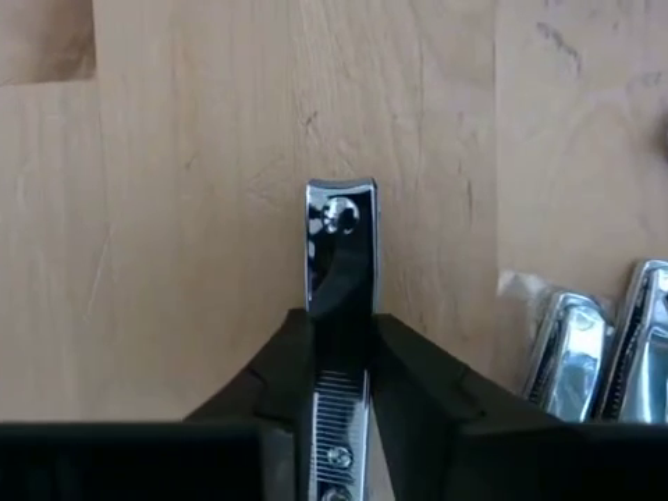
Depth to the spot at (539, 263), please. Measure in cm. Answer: approximately 11.0 centimeters
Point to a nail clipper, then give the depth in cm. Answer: (341, 258), 9.4 centimeters
